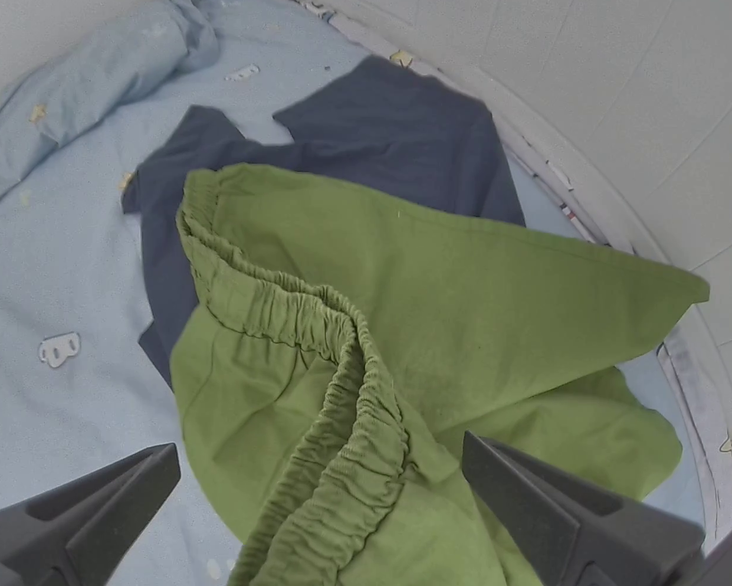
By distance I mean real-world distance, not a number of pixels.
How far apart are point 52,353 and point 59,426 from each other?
0.07 metres

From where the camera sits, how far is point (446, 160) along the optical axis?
0.31m

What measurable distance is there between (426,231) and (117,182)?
0.35 m

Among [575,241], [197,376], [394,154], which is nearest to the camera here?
[197,376]

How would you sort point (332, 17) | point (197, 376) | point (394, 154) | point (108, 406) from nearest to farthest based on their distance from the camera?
point (197, 376)
point (108, 406)
point (394, 154)
point (332, 17)

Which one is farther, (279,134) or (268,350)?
(279,134)

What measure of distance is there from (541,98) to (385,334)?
0.32 m

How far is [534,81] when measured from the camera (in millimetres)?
284

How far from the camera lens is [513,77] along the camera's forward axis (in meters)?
0.30

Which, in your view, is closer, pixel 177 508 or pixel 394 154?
pixel 177 508

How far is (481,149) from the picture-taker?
0.999ft

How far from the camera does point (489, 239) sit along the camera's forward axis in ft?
0.81

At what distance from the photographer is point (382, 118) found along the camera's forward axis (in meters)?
0.33

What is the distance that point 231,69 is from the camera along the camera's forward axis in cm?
36.3

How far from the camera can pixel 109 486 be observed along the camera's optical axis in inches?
1.84

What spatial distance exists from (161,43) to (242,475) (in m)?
0.56

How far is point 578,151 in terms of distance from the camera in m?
0.29

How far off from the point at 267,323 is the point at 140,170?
228 millimetres

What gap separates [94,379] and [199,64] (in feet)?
1.53

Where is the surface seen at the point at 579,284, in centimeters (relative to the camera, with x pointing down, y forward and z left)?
(-0.7, 22.3, -17.1)

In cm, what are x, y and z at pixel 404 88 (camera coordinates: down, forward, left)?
(-26.2, 35.5, -5.7)

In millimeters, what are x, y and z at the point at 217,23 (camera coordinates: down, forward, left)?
(-536, 431, 267)

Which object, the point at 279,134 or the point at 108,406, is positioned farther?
the point at 279,134
